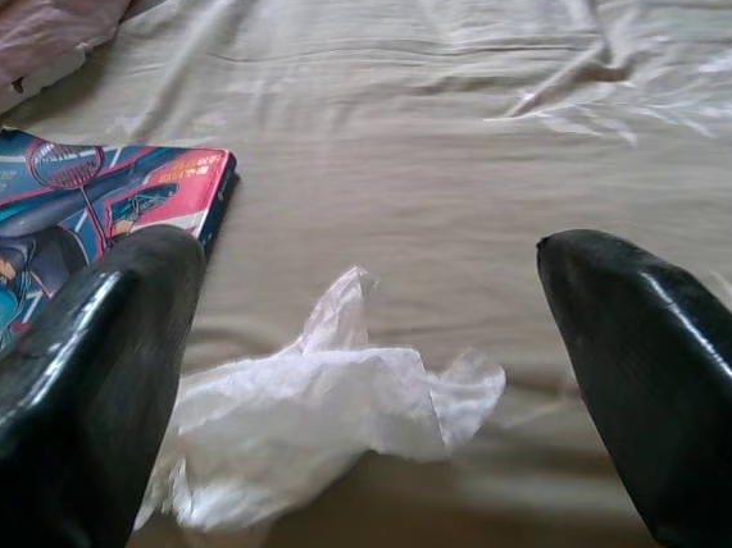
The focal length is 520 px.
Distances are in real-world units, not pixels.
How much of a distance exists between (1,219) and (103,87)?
0.476 feet

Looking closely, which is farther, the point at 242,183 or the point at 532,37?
the point at 532,37

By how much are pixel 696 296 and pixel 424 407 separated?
0.131 metres

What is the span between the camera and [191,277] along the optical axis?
0.096m

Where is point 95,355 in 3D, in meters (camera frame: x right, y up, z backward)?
(-0.031, -0.009, -0.061)

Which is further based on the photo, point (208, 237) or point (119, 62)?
point (119, 62)

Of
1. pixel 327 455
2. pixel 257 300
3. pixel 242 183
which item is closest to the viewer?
pixel 327 455

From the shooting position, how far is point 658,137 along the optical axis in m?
0.365

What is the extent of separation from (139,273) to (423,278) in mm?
221

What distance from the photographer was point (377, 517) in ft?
0.712

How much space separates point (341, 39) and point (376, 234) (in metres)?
0.224

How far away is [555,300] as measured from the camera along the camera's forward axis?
3.81 inches

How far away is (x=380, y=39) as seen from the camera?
0.437 metres

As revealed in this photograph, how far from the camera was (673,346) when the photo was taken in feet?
0.207

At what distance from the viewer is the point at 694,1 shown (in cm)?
49.0

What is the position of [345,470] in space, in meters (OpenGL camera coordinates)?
(-0.008, -0.083, -0.220)

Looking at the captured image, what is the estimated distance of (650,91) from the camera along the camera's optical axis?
0.400 m

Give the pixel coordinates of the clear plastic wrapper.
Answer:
[333, 434]
